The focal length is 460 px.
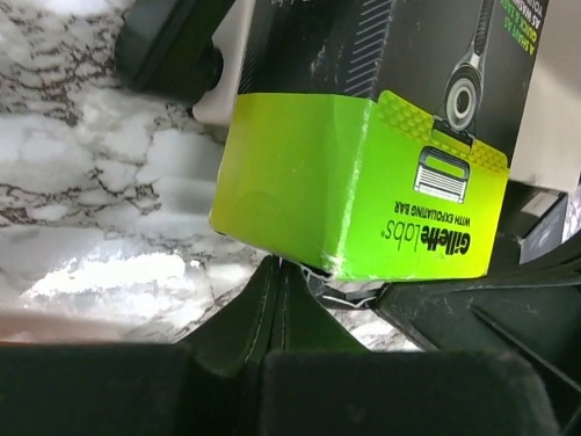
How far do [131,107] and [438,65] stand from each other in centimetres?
9.9

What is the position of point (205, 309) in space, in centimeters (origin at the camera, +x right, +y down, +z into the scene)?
(-3.6, 3.9, 19.7)

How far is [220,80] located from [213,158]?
39 millimetres

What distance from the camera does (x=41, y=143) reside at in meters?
0.137

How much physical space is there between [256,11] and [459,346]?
5.40 inches

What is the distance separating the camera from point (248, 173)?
0.129m

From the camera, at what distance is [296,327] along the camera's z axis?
89 mm

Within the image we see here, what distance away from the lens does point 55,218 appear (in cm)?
14.5

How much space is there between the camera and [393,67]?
0.364ft

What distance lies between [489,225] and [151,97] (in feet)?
0.415

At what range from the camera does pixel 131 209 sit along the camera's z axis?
0.163 metres

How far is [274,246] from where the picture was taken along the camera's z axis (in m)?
0.122

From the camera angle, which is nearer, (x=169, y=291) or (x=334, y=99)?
(x=334, y=99)

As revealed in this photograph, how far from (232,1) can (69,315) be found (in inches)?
4.53

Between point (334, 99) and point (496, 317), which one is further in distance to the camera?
point (496, 317)

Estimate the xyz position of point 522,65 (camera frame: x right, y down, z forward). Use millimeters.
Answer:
(83, -55, 159)

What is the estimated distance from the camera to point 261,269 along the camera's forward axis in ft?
0.434

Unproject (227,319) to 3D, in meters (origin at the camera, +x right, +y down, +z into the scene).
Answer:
(-0.013, 0.021, 0.094)

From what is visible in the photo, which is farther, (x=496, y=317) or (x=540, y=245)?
(x=540, y=245)

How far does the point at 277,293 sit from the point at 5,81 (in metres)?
0.097

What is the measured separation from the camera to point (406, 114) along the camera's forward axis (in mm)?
119

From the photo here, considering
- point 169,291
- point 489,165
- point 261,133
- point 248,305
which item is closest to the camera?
point 248,305

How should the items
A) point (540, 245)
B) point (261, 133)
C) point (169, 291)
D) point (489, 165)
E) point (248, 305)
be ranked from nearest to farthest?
point (248, 305) < point (261, 133) < point (489, 165) < point (169, 291) < point (540, 245)
